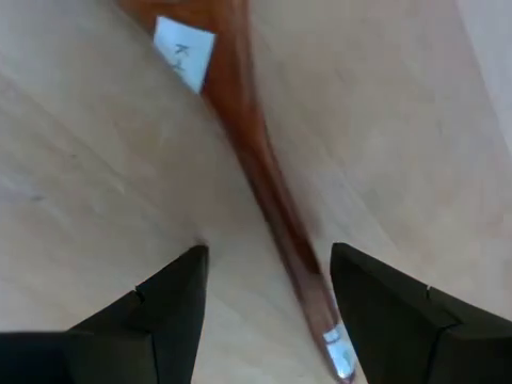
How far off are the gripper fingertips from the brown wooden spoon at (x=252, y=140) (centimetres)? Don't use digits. four centimetres
